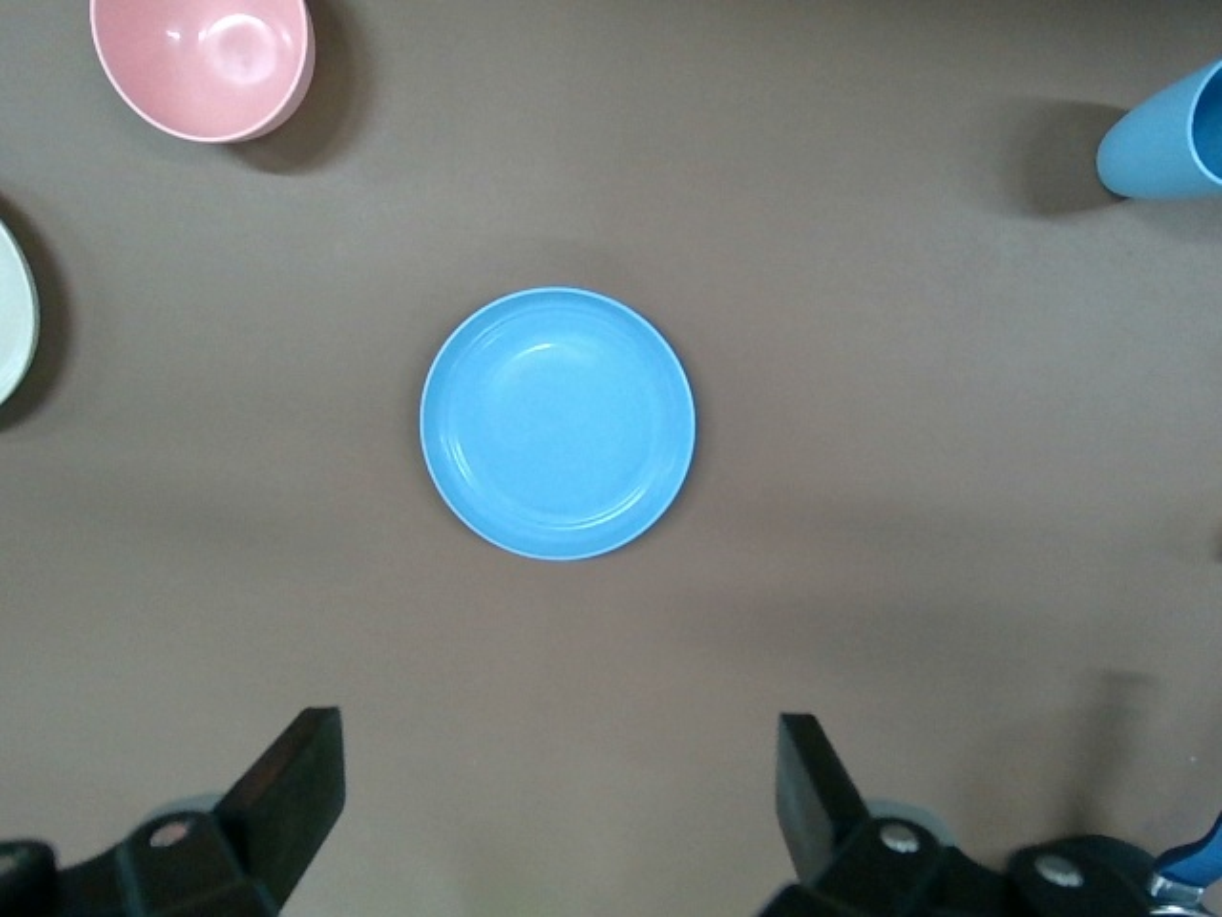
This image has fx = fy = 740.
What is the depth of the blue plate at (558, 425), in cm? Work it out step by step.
Physical size ≈ 20.0 cm
Edge pixels: (419, 424), (695, 424)
Size in pixels = 695 - 419 = 276 px
Distance from the camera = focal length · physical size / size in pixels = 740 · 20.0 / 276 = 53.6 cm
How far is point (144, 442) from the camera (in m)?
0.57
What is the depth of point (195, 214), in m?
0.53
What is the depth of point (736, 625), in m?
0.58
